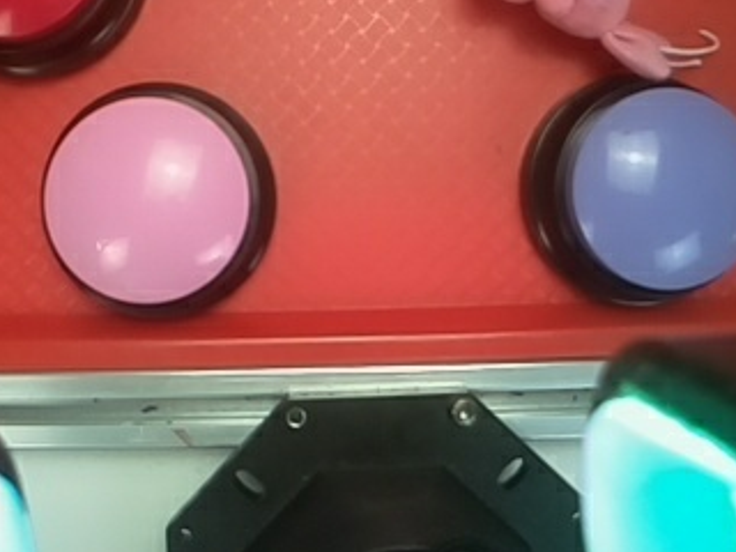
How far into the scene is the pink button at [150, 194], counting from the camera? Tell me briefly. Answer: Somewhere near 251 mm.
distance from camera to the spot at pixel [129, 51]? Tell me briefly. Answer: Roughly 279 mm.
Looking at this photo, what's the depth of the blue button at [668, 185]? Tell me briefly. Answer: Looks like 264 mm.
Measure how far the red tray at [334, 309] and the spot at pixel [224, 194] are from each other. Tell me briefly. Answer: About 65 mm.
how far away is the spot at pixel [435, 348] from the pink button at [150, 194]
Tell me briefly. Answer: Around 118 mm, point to point.
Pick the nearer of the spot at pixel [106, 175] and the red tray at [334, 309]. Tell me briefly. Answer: The spot at pixel [106, 175], I think.
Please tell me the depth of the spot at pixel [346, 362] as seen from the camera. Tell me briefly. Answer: It's 285 mm away.
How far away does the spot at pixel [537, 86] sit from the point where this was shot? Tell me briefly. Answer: 293 mm, roughly.
